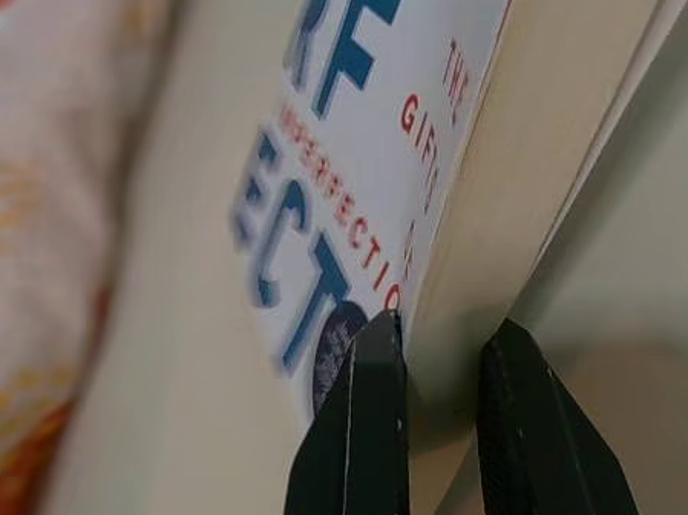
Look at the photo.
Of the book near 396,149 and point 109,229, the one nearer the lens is the book near 396,149.
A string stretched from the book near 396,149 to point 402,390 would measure 2.4 inches.
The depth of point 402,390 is 3.1 inches.
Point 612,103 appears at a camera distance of 2.8 inches.
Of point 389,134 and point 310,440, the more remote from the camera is point 389,134.
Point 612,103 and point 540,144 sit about 0.4 inches from each other.
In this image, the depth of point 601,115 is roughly 2.9 inches.
